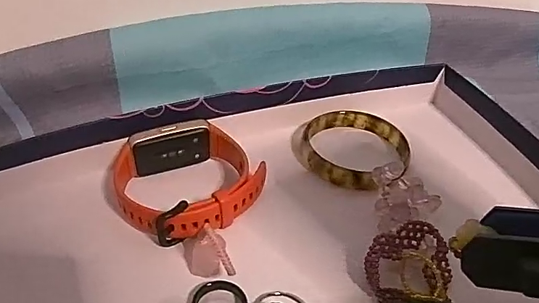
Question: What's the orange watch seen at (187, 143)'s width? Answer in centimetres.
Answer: That'd be about 6.8 cm.

